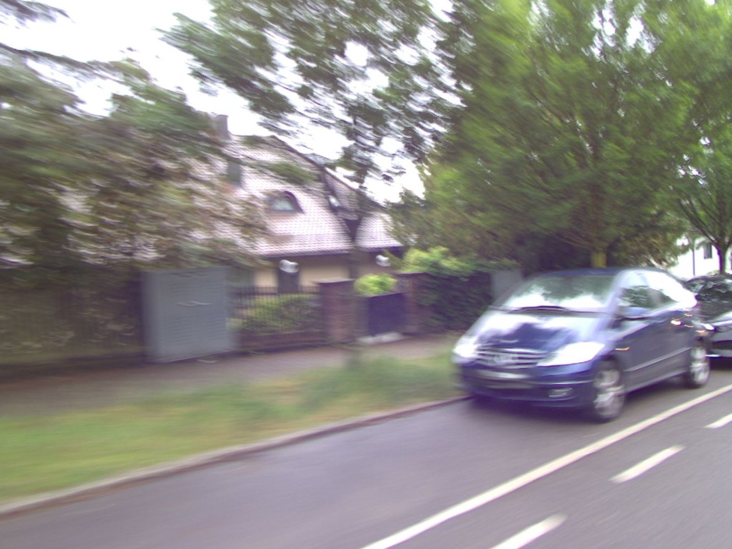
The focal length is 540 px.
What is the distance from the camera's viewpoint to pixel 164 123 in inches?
234

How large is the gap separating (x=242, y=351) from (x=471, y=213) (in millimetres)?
7858

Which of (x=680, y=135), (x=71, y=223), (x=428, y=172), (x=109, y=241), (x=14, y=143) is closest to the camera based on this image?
(x=14, y=143)

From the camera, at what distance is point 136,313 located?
28.5 ft

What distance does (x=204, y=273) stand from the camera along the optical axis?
939 cm

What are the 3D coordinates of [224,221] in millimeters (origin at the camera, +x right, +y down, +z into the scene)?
(-3008, -1090, 11411)

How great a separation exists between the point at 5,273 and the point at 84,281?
2.32 meters

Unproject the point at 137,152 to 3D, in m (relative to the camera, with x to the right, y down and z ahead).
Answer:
(-2.93, -1.51, 6.81)

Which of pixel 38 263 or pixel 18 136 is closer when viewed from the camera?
pixel 18 136

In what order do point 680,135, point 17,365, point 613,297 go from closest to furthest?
1. point 613,297
2. point 17,365
3. point 680,135

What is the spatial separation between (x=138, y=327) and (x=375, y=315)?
5098mm

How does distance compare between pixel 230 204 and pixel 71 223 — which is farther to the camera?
pixel 230 204

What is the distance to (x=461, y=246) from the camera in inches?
591

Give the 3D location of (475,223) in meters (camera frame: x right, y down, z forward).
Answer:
(2.92, -1.31, 14.71)

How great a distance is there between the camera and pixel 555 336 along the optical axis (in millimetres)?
5845

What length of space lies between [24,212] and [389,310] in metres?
7.36

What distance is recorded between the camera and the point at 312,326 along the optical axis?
10913 mm

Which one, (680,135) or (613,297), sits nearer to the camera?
(613,297)

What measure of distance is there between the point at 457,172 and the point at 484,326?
5.62 metres

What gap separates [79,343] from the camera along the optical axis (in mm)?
8130

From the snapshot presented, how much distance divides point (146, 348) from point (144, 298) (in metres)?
0.82

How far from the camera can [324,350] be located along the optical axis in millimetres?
10497

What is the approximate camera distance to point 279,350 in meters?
10.3
